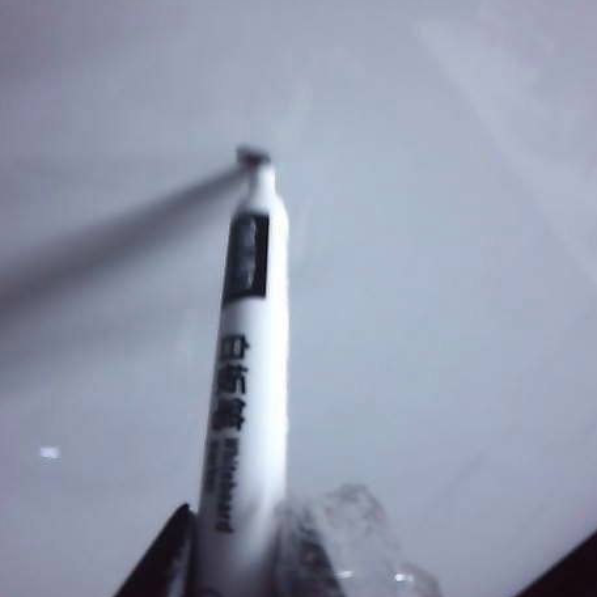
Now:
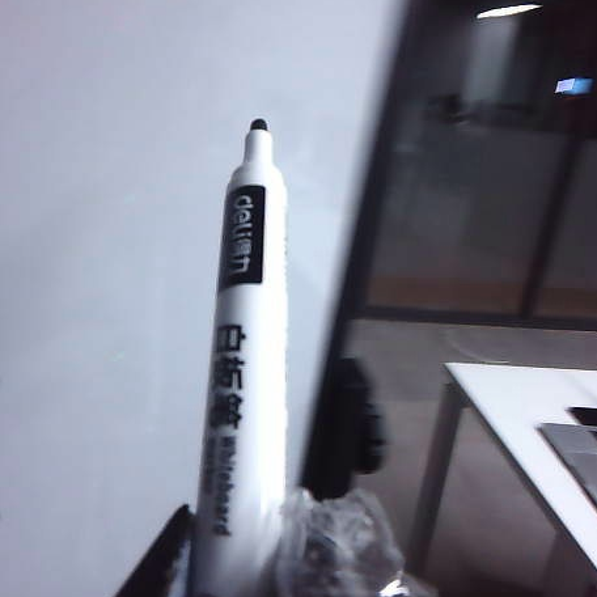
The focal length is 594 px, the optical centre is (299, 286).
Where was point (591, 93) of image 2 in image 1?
out of view
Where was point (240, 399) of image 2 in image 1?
moved
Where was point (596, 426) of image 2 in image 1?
out of view
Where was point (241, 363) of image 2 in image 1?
moved
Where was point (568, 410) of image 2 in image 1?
out of view
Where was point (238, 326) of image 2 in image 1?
moved
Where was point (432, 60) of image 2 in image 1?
out of view
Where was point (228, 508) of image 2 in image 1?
moved
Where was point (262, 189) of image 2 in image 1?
moved
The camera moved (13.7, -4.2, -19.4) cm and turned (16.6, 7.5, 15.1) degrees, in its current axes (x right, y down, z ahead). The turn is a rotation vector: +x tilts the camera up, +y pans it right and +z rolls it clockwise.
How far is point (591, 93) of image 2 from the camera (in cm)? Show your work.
Same point in image 1: out of view, so can't triangulate
Depth by eye ≈ 317.6 cm
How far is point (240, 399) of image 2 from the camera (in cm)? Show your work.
Same point in image 1: it moved, so can't triangulate
Depth by eye ≈ 9.7 cm
